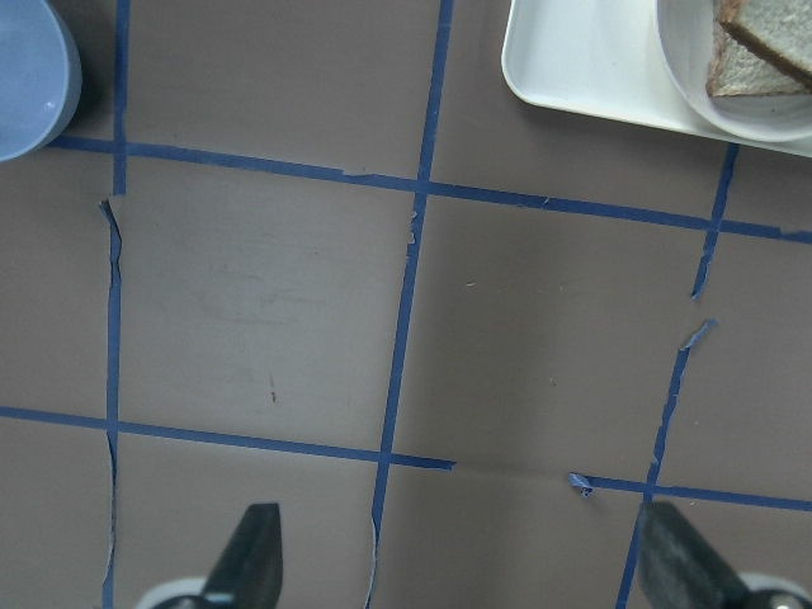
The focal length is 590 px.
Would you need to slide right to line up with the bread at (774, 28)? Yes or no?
yes
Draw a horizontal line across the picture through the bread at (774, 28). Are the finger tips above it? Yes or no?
no
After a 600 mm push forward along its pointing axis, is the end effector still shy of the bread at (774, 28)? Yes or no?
no
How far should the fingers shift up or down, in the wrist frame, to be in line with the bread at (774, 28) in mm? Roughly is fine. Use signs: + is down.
-223
